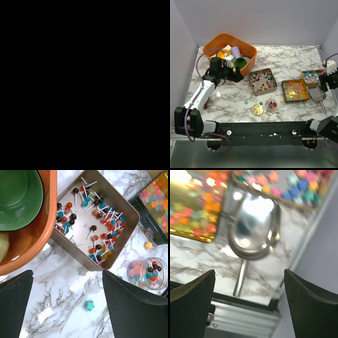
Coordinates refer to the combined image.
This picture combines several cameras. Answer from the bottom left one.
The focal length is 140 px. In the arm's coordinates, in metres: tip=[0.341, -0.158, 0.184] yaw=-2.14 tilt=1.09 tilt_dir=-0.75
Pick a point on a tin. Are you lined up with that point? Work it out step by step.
Tin: at (150, 228)
Where the gripper would land if it went straight down: (44, 277)
Offset right in the picture ≈ 0.290 m
Offset up in the picture ≈ 0.140 m
Picture right, in the arm's axes = (cos(yaw), sin(yaw)) = (cos(-2.14), sin(-2.14)) = (-0.539, -0.842)
Picture up, in the arm's axes = (-sin(yaw), cos(yaw)) = (0.842, -0.539)
Move = offset right × picture right + offset up × picture up = 0.290 × (-0.539, -0.842) + 0.140 × (0.842, -0.539) = (-0.038, -0.320) m
New position = tip + move = (0.341, -0.158) + (-0.038, -0.320) = (0.303, -0.478) m
Distance to move = √((-0.038)² + (-0.320)²) = 0.322 m
Lined up (within 0.02 m)? 0.322 ≥ 0.02, so no
